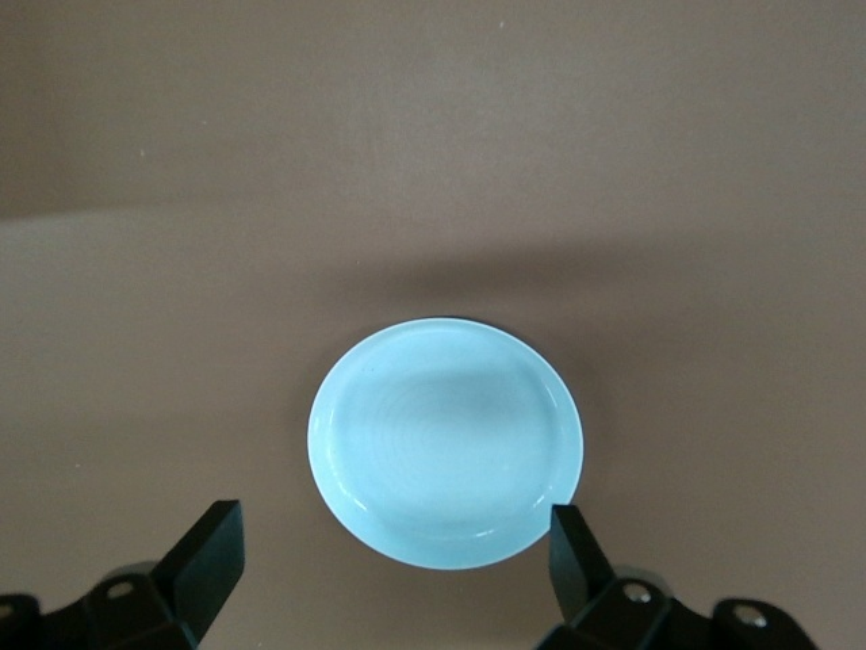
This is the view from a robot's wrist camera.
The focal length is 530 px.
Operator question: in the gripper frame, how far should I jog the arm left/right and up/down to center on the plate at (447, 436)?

20 mm to the right / 39 mm down

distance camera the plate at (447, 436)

363 mm

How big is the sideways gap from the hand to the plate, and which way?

20 mm to the right

